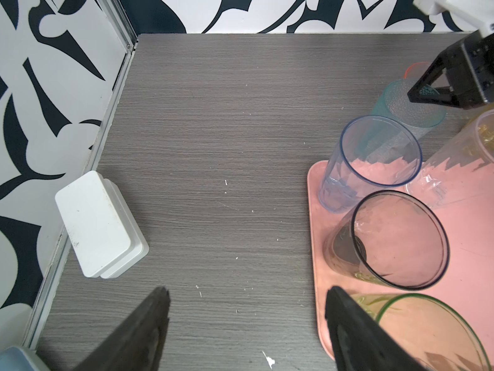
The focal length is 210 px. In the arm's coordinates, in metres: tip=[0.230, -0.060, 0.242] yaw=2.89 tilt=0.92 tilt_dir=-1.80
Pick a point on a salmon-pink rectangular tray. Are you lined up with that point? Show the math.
Salmon-pink rectangular tray: pixel (489, 282)
Spot straight below the gripper: (249, 293)
Offset right in the picture ~ 0.340 m
Offset up in the picture ~ 0.009 m
Picture right, in the arm's axes = (cos(yaw), sin(yaw)) = (cos(2.89), sin(2.89)) = (-0.969, 0.249)
Picture up, in the arm's axes = (-sin(yaw), cos(yaw)) = (-0.249, -0.969)
Move = offset right * picture right + offset up * picture up = 0.340 * (-0.969, 0.249) + 0.009 * (-0.249, -0.969) = (-0.332, 0.076) m
Target = tip + move = (0.230, -0.060) + (-0.332, 0.076) = (-0.102, 0.016) m
Length of the move = sqrt((-0.332)**2 + 0.076**2) = 0.341 m
Lined up (within 0.02 m)? 0.341 >= 0.02, so no
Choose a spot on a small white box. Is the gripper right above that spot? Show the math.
Small white box: pixel (103, 230)
Spot straight below the gripper: (249, 293)
Offset right in the picture ~ -0.200 m
Offset up in the picture ~ 0.076 m
Picture right, in the arm's axes = (cos(yaw), sin(yaw)) = (cos(2.89), sin(2.89)) = (-0.969, 0.249)
Picture up, in the arm's axes = (-sin(yaw), cos(yaw)) = (-0.249, -0.969)
Move = offset right * picture right + offset up * picture up = -0.200 * (-0.969, 0.249) + 0.076 * (-0.249, -0.969) = (0.175, -0.123) m
Target = tip + move = (0.230, -0.060) + (0.175, -0.123) = (0.405, -0.183) m
Length of the move = sqrt(0.175**2 + (-0.123)**2) = 0.214 m
Lined up (within 0.02 m)? 0.214 >= 0.02, so no
